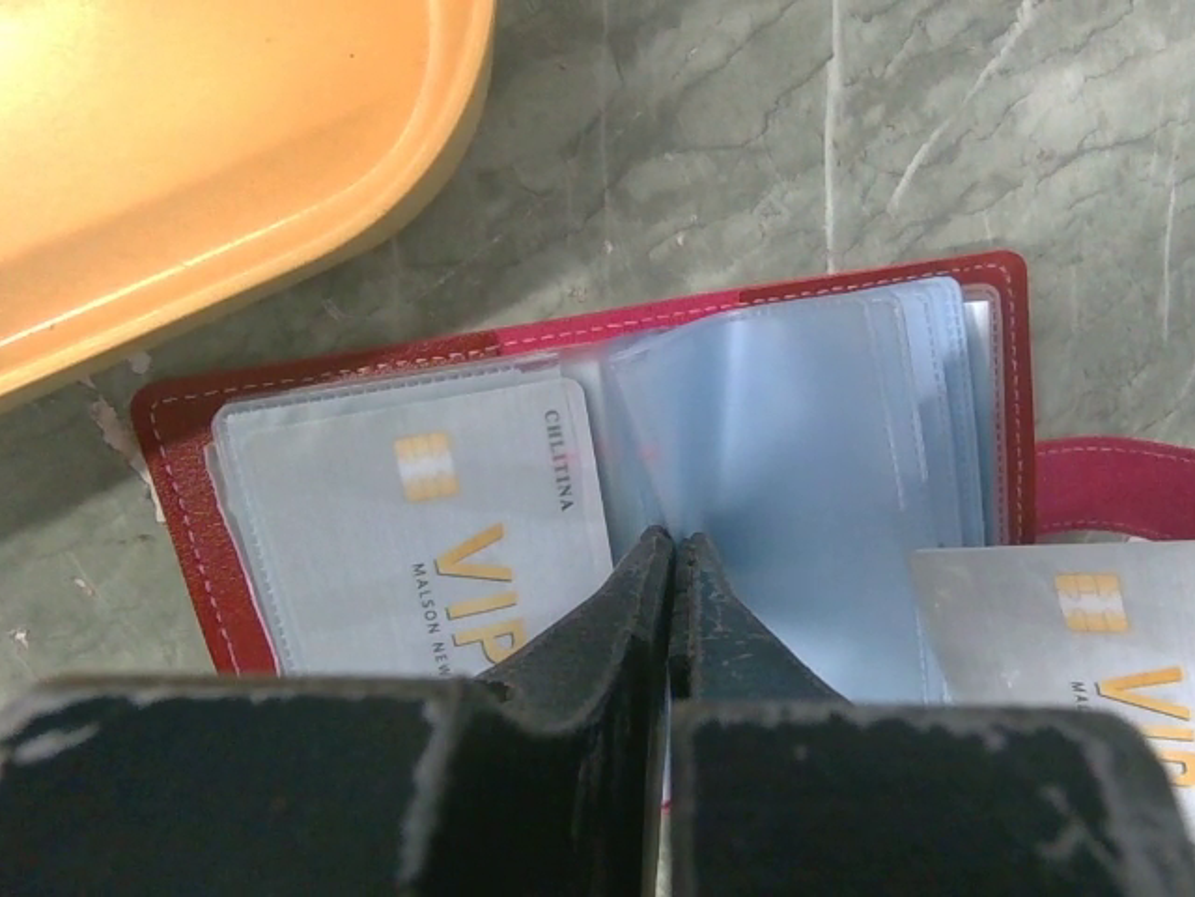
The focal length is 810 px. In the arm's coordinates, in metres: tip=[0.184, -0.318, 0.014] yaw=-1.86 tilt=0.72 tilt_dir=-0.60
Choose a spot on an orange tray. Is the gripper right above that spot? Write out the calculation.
Orange tray: at (182, 148)
Going straight down, the gripper lands at: (668, 534)
Gap right in the image ≈ -0.075 m
Gap up in the image ≈ 0.067 m
Image right, in the arm's axes = (cos(yaw), sin(yaw)) = (cos(-1.86), sin(-1.86)) = (-0.285, -0.958)
Image up, in the arm's axes = (-sin(yaw), cos(yaw)) = (0.958, -0.285)
Move = gap right × image right + gap up × image up = -0.075 × (-0.285, -0.958) + 0.067 × (0.958, -0.285) = (0.086, 0.053) m
New position = tip + move = (0.184, -0.318) + (0.086, 0.053) = (0.270, -0.265) m
Distance to move = √(0.086² + 0.053²) = 0.101 m
Lined up (within 0.02 m)? 0.101 ≥ 0.02, so no
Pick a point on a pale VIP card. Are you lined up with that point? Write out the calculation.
Pale VIP card: at (413, 505)
Going straight down, the gripper lands at: (668, 534)
Gap right in the image ≈ -0.046 m
Gap up in the image ≈ 0.010 m
Image right, in the arm's axes = (cos(yaw), sin(yaw)) = (cos(-1.86), sin(-1.86)) = (-0.285, -0.958)
Image up, in the arm's axes = (-sin(yaw), cos(yaw)) = (0.958, -0.285)
Move = gap right × image right + gap up × image up = -0.046 × (-0.285, -0.958) + 0.010 × (0.958, -0.285) = (0.023, 0.041) m
New position = tip + move = (0.184, -0.318) + (0.023, 0.041) = (0.207, -0.277) m
Distance to move = √(0.023² + 0.041²) = 0.047 m
Lined up (within 0.02 m)? 0.047 ≥ 0.02, so no
